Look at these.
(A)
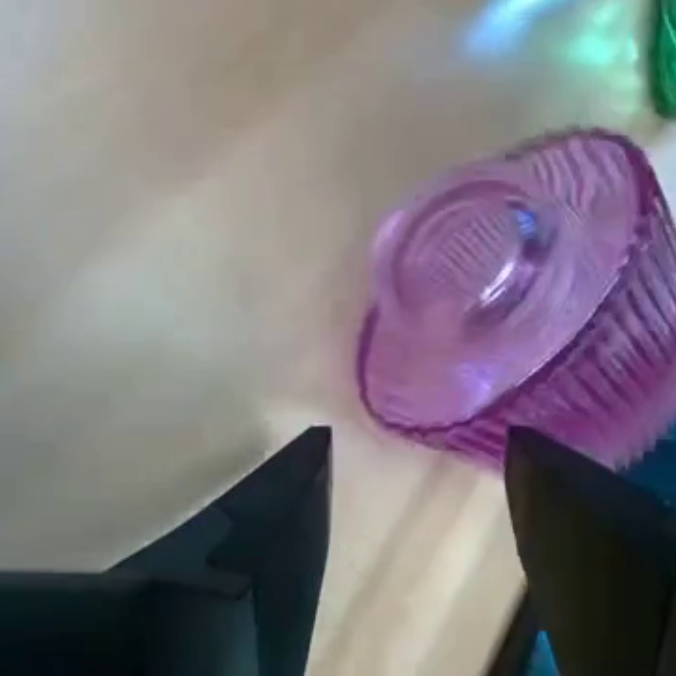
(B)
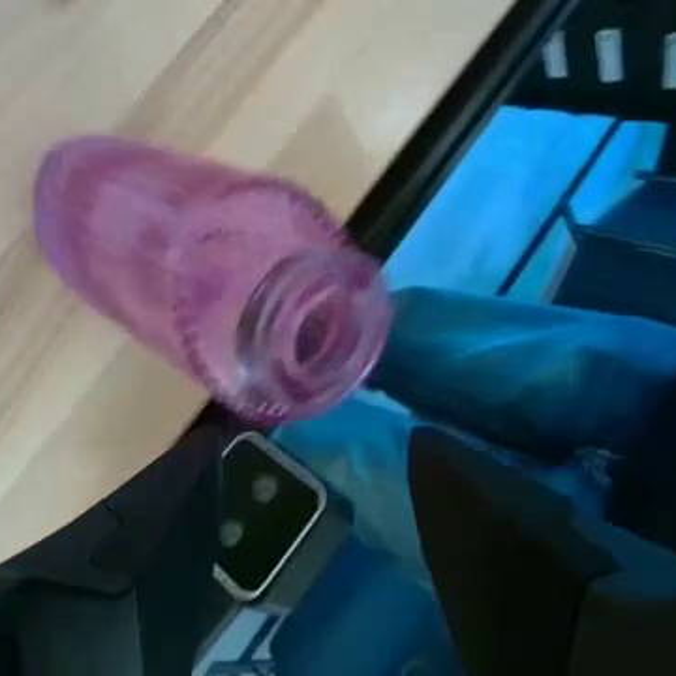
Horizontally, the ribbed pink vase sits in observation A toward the right.
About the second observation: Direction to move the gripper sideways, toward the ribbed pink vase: left.
